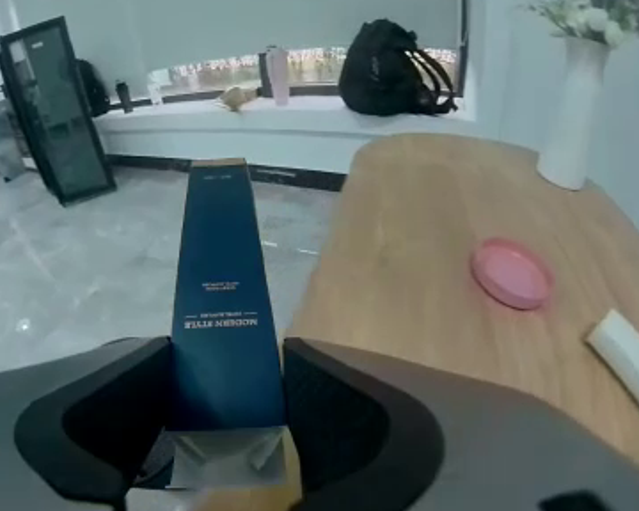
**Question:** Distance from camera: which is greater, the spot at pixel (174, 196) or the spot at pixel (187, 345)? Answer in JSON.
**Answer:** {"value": "spot at pixel (174, 196)"}

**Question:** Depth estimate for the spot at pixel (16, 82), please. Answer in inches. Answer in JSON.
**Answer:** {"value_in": 22.9}

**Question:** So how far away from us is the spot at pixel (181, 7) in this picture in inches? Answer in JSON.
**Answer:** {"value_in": 35.3}

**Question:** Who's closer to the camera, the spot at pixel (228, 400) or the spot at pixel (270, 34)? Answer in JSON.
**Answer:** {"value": "spot at pixel (228, 400)"}

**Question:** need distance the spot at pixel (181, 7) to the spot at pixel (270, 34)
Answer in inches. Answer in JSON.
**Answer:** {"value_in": 21.2}

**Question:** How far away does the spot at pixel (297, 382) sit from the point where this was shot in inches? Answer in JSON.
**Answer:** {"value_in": 3.7}

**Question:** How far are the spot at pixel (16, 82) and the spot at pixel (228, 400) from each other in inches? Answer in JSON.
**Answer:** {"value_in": 68.0}

